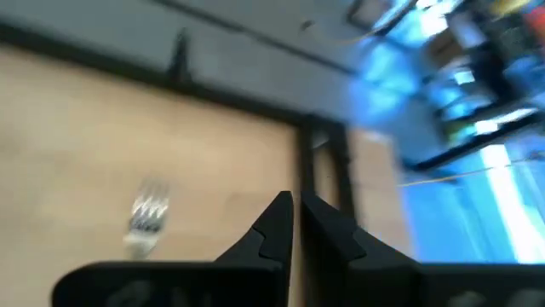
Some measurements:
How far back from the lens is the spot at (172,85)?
About 30.8 centimetres
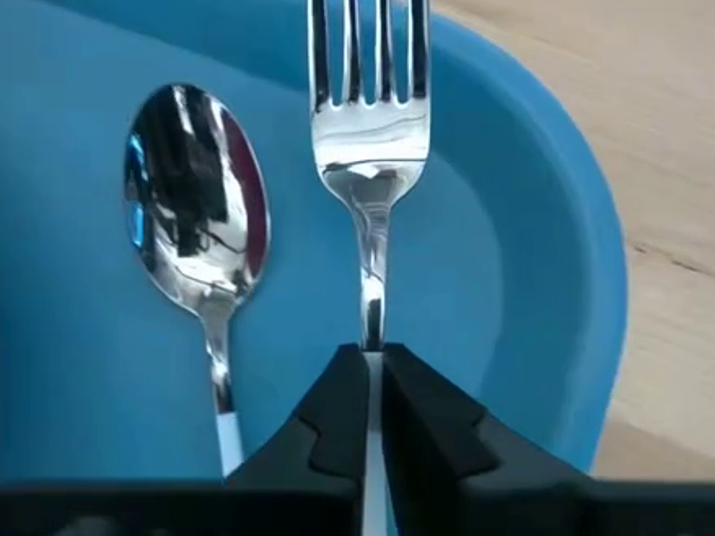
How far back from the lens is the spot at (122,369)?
About 13.0 centimetres
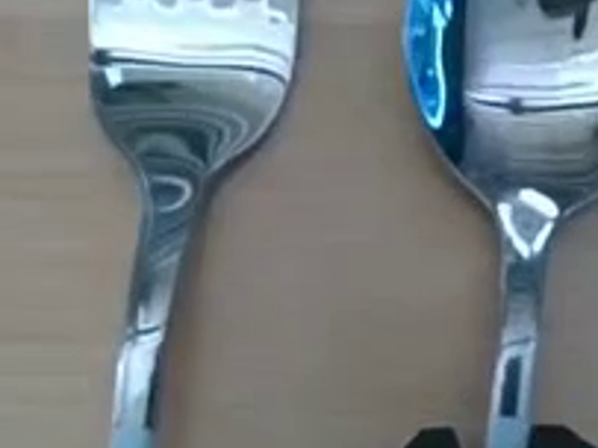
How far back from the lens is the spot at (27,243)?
About 12.1 centimetres
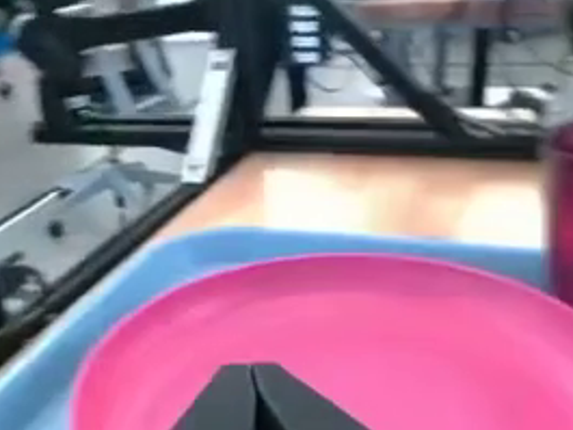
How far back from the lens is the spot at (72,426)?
About 28.0 centimetres
